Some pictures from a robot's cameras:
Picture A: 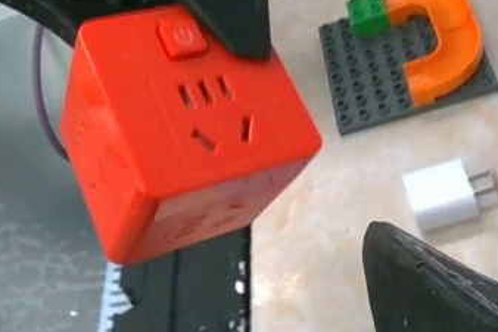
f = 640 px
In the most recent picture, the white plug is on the right.
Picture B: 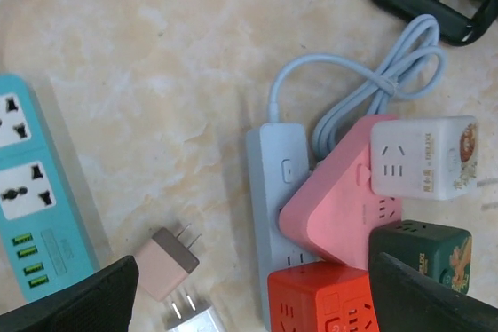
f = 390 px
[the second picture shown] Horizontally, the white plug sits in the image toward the right.
